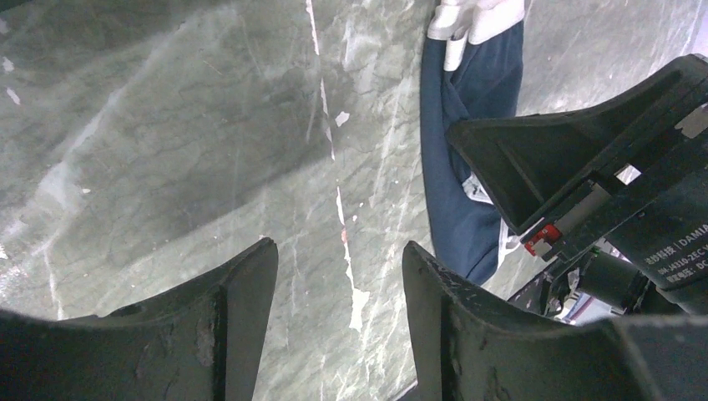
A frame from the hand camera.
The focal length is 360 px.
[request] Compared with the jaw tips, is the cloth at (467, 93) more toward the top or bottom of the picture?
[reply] The cloth at (467, 93) is nearer the top of the picture than the jaw tips.
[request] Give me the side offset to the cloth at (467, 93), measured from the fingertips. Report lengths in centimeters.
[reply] Close to 7.8 cm to the right.
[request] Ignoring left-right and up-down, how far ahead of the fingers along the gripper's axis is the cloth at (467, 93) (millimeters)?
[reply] Still 117 mm.
